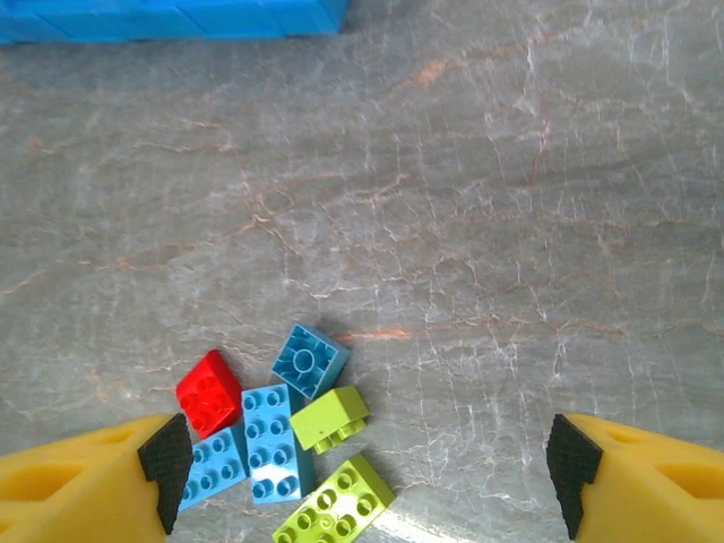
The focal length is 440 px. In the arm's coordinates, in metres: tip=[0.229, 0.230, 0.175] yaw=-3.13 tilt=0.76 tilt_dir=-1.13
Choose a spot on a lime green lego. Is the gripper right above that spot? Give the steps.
Lime green lego: pixel (333, 417)
Going straight down, the gripper lands at: (476, 394)
Error right in the picture ≈ -0.070 m
Error up in the picture ≈ -0.012 m
Picture right, in the arm's axes = (cos(yaw), sin(yaw)) = (cos(-3.13), sin(-3.13)) = (-1.000, -0.012)
Picture up, in the arm's axes = (-sin(yaw), cos(yaw)) = (0.012, -1.000)
Move = error right × picture right + error up × picture up = -0.070 × (-1.000, -0.012) + (-0.012) × (0.012, -1.000) = (0.070, 0.013) m
Goal = tip + move = (0.229, 0.230) + (0.070, 0.013) = (0.299, 0.243) m
Length of the move = √(0.070² + 0.013²) = 0.071 m
Lined up (within 0.02 m)? 0.071 ≥ 0.02, so no
